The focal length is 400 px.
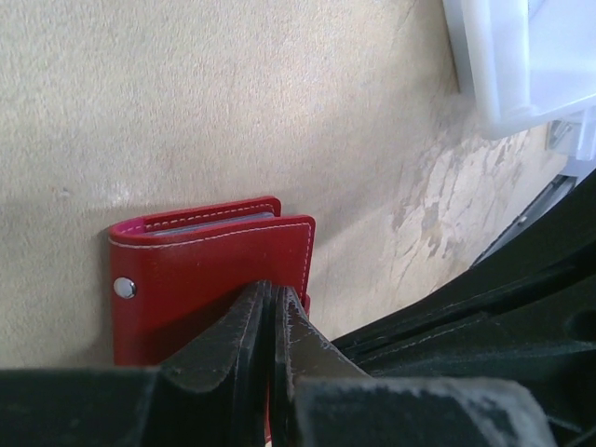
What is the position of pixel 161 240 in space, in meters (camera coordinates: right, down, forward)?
(-0.039, 0.005, 0.114)

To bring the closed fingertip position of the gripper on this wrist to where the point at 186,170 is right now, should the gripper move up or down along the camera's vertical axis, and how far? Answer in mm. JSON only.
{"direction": "up", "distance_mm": 43}

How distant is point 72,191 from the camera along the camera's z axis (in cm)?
10.8

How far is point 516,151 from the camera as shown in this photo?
0.39m

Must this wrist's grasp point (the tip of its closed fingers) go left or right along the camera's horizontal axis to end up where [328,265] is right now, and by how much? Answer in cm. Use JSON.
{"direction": "right", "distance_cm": 2.5}

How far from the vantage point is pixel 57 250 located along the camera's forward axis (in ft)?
0.36

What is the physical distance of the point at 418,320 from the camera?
128 mm

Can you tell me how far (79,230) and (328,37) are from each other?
119mm

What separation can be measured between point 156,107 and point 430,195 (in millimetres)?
203

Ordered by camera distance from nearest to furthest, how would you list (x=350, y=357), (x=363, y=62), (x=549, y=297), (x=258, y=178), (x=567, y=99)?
(x=549, y=297)
(x=350, y=357)
(x=258, y=178)
(x=363, y=62)
(x=567, y=99)

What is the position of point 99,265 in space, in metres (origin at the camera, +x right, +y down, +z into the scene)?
(-0.060, 0.013, 0.119)

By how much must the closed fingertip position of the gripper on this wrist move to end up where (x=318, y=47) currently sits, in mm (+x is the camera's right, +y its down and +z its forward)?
(18, -96, 13)

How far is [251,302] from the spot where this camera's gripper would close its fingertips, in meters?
0.03

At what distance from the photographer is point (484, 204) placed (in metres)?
0.36

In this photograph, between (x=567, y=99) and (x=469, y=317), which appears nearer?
(x=469, y=317)

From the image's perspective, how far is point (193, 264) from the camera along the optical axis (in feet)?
0.40

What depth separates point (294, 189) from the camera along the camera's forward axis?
0.17 m

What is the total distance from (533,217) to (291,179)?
17.81 inches

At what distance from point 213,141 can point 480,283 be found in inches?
3.88

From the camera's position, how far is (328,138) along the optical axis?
0.591 ft

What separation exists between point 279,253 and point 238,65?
66 mm

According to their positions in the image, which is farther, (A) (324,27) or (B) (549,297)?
(A) (324,27)

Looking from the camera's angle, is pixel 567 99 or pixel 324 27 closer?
pixel 324 27

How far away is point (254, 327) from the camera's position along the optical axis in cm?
10.1

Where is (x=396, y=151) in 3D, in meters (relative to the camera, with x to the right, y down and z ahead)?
(0.055, -0.040, 0.225)

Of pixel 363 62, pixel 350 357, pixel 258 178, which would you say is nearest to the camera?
pixel 350 357

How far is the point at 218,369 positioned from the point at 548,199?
59.2cm
